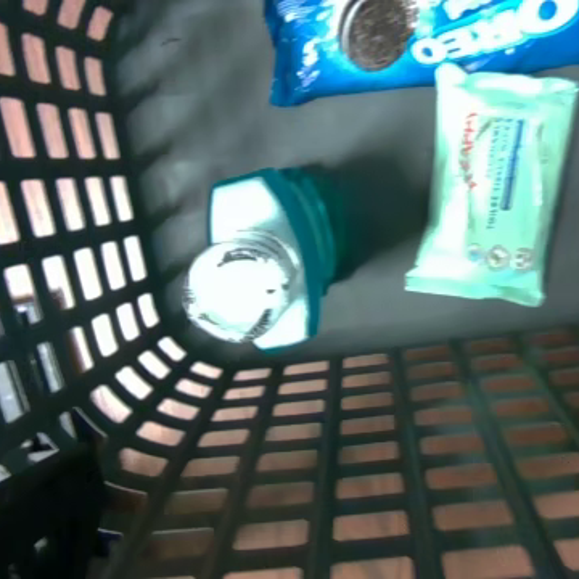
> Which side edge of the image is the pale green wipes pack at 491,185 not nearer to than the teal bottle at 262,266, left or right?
left
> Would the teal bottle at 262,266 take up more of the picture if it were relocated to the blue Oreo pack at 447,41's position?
no
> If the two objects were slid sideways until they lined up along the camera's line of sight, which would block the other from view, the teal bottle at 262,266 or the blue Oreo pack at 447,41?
the teal bottle
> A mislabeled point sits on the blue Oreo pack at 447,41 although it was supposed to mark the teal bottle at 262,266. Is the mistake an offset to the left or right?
right
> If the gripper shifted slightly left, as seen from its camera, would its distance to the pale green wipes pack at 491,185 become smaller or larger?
larger
